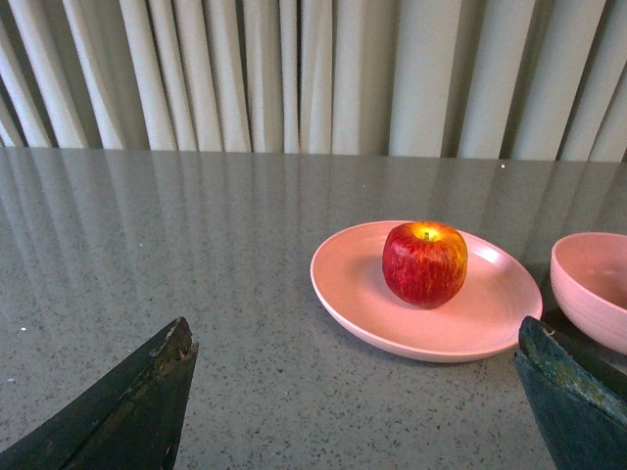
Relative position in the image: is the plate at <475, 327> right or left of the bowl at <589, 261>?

left

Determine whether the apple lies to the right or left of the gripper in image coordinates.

right

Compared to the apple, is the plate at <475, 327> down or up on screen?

down

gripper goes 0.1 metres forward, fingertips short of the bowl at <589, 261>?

yes

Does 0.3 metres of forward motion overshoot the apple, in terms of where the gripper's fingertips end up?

yes

